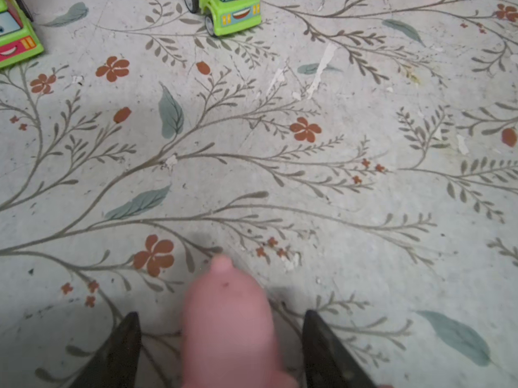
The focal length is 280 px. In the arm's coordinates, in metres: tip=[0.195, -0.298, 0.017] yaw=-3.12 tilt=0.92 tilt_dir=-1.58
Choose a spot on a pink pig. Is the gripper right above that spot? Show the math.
Pink pig: at (238, 382)
Going straight down, the gripper lands at: (218, 329)
Gap right in the image ≈ 0.005 m
Gap up in the image ≈ -0.012 m
Image right, in the arm's axes = (cos(yaw), sin(yaw)) = (cos(-3.12), sin(-3.12)) = (-1.000, -0.022)
Image up, in the arm's axes = (-sin(yaw), cos(yaw)) = (0.022, -1.000)
Move = gap right × image right + gap up × image up = 0.005 × (-1.000, -0.022) + (-0.012) × (0.022, -1.000) = (-0.005, 0.012) m
Goal = tip + move = (0.195, -0.298) + (-0.005, 0.012) = (0.190, -0.286) m
Length of the move = √((-0.005)² + 0.012²) = 0.013 m
Lined up (within 0.02 m)? 0.013 < 0.02, so yes
